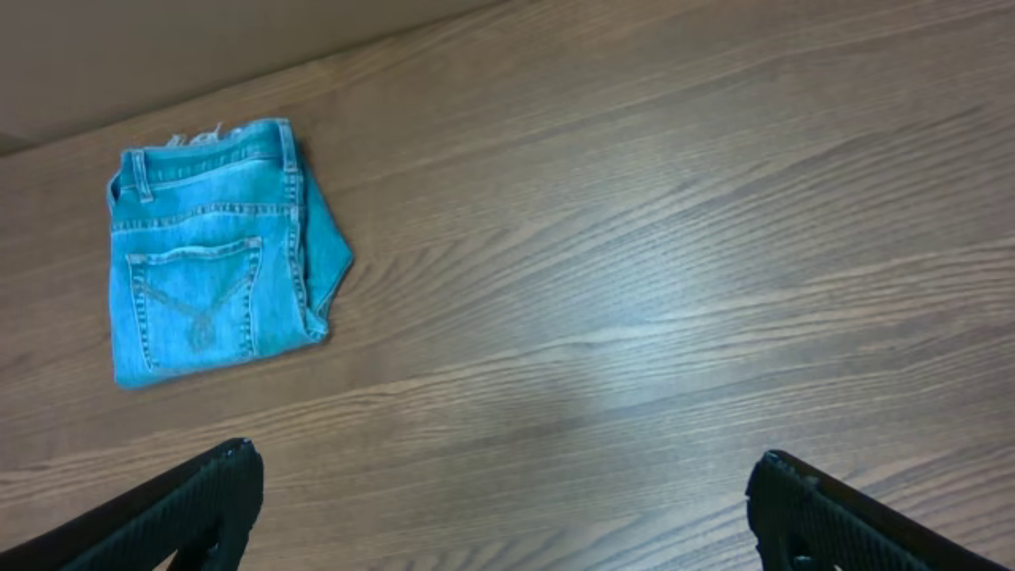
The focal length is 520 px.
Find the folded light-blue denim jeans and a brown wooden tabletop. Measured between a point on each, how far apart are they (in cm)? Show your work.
Folded light-blue denim jeans: pixel (214, 246), depth ≈ 49.6 cm
Brown wooden tabletop: pixel (666, 272), depth ≈ 48.3 cm
Difference across the image ≈ 43.3 cm
Depth difference = 49.6 − 48.3 = 1.3 cm
Distance = √(difference across the image² + depth difference²) = √(43.3² + 1.3²) = 43.3 cm
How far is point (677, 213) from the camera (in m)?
0.492
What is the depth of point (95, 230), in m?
0.585
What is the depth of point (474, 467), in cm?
47.5
